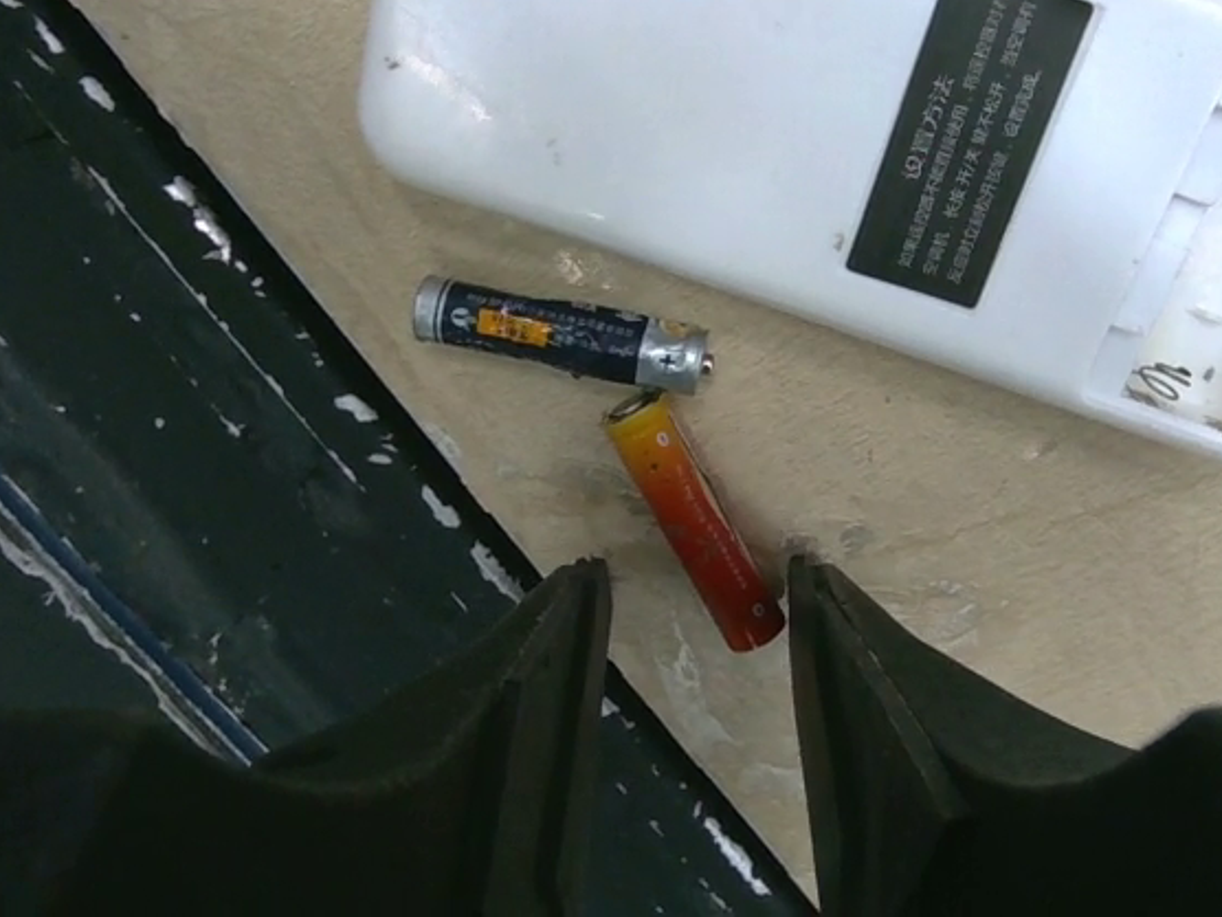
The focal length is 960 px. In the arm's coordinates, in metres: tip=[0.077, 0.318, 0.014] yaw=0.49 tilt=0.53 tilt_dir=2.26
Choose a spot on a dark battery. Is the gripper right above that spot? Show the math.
Dark battery: at (605, 344)
Where the gripper would land: (697, 571)
Error right in the image ≈ -0.012 m
Error up in the image ≈ 0.036 m
Image right, in the arm's axes = (cos(yaw), sin(yaw)) = (cos(0.49), sin(0.49)) = (0.882, 0.471)
Image up, in the arm's axes = (-sin(yaw), cos(yaw)) = (-0.471, 0.882)
Move = error right × image right + error up × image up = -0.012 × (0.882, 0.471) + 0.036 × (-0.471, 0.882) = (-0.028, 0.026) m
Target = tip + move = (0.077, 0.318) + (-0.028, 0.026) = (0.049, 0.344) m
Distance to move = √((-0.028)² + 0.026²) = 0.038 m
Lined up (within 0.02 m)? 0.038 ≥ 0.02, so no
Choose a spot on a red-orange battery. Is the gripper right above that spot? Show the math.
Red-orange battery: at (642, 432)
Where the gripper would land: (697, 571)
Error right in the image ≈ -0.007 m
Error up in the image ≈ 0.023 m
Image right, in the arm's axes = (cos(yaw), sin(yaw)) = (cos(0.49), sin(0.49)) = (0.882, 0.471)
Image up, in the arm's axes = (-sin(yaw), cos(yaw)) = (-0.471, 0.882)
Move = error right × image right + error up × image up = -0.007 × (0.882, 0.471) + 0.023 × (-0.471, 0.882) = (-0.017, 0.017) m
Target = tip + move = (0.077, 0.318) + (-0.017, 0.017) = (0.060, 0.335) m
Distance to move = √((-0.017)² + 0.017²) = 0.024 m
Lined up (within 0.02 m)? 0.024 ≥ 0.02, so no
